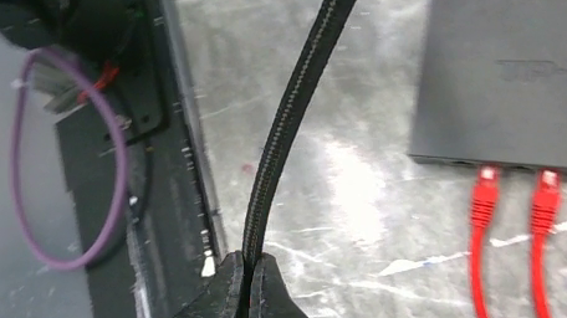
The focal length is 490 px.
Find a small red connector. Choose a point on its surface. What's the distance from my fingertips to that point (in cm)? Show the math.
Where the fingertips would meet: at (250, 265), depth ≈ 14.9 cm
Small red connector: at (547, 191), depth ≈ 24.9 cm
Ahead = object depth - fingertip depth = 24.9 - 14.9 = 10.0 cm
Right of the fingertips ≈ 14.9 cm
Down from the fingertips ≈ -2.5 cm
Distance = √(ahead² + right² + down²) = √(10.0² + 14.9² + (-2.5)²) = 18.1 cm
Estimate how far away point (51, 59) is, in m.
0.40
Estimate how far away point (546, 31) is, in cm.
24.8
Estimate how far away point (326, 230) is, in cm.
31.7
